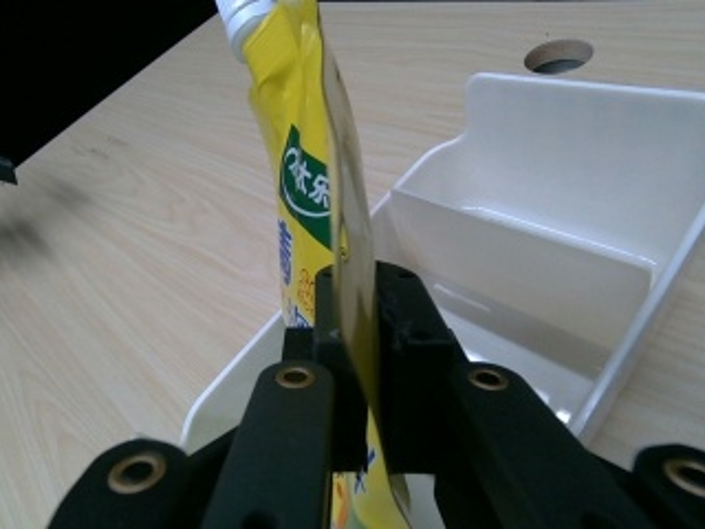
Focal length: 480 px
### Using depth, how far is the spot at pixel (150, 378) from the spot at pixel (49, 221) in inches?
11.1

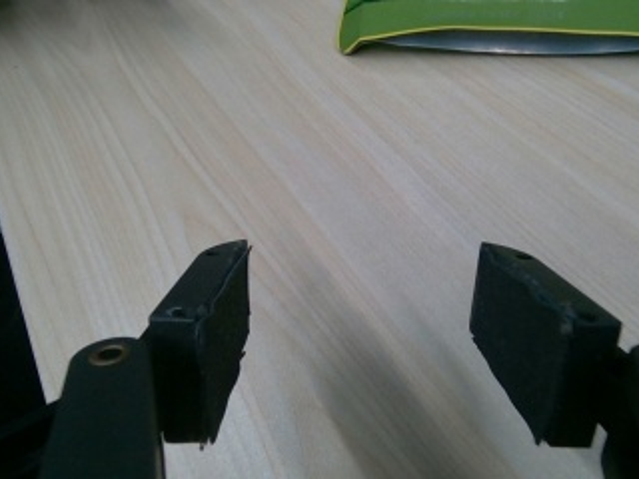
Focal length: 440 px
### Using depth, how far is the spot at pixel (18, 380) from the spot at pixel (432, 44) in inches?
11.2

